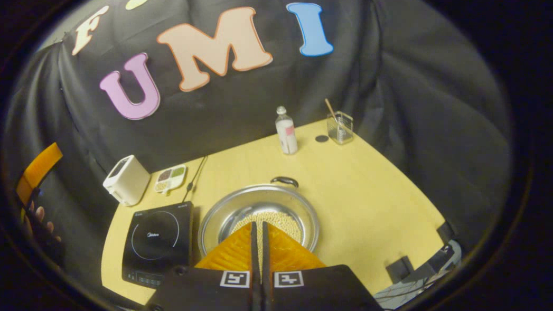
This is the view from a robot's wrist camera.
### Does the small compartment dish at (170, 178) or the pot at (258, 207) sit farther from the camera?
The small compartment dish is the more distant one.

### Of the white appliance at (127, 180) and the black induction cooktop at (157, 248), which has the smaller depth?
It's the black induction cooktop.

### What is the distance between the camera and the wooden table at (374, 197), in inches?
Somewhere near 15.3 inches.

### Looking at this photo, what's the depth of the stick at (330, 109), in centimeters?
The depth is 60.9 centimeters.

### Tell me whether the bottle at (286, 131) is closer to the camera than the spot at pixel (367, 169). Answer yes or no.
no

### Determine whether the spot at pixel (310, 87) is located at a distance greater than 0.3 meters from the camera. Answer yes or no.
yes

